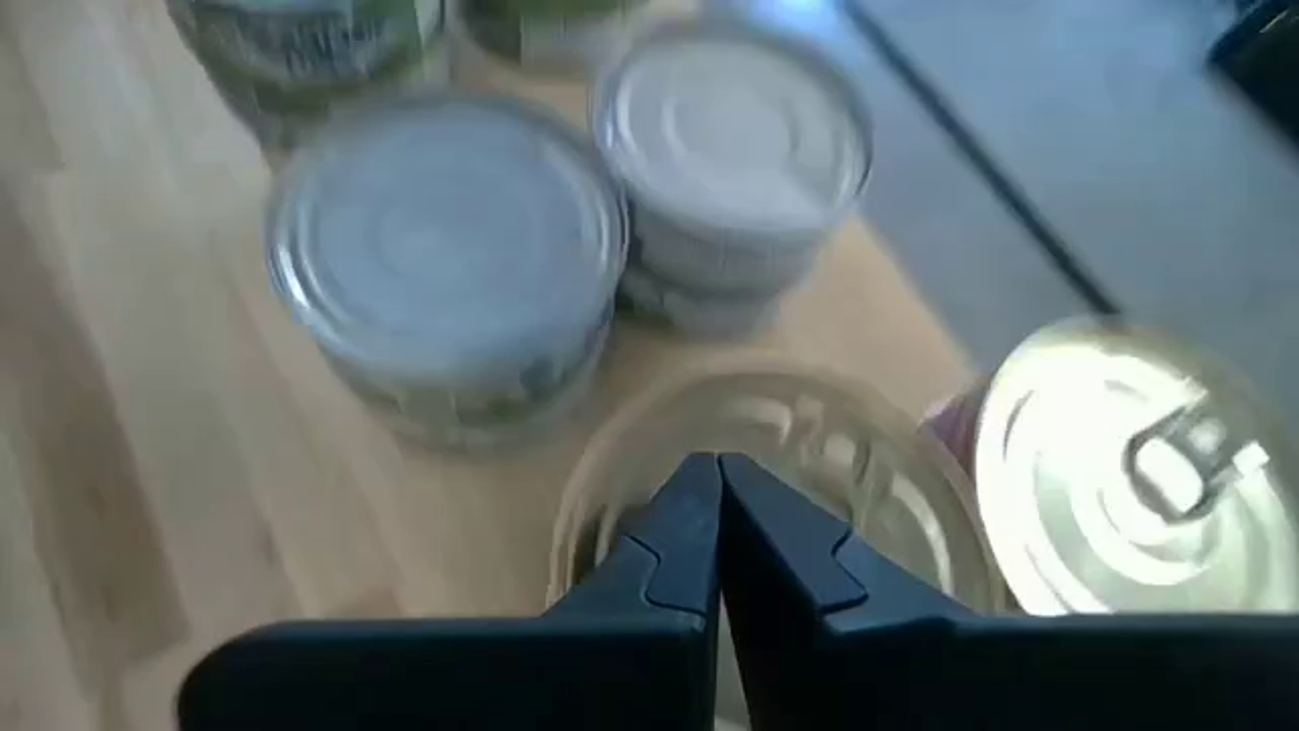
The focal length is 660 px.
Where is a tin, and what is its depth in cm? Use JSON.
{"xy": [299, 57], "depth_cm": 19.5}
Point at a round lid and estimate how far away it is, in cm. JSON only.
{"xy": [449, 236], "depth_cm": 16.2}
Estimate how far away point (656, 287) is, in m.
0.204
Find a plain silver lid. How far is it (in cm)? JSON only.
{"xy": [727, 118], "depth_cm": 19.4}
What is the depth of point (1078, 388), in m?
0.152
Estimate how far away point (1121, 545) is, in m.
0.140
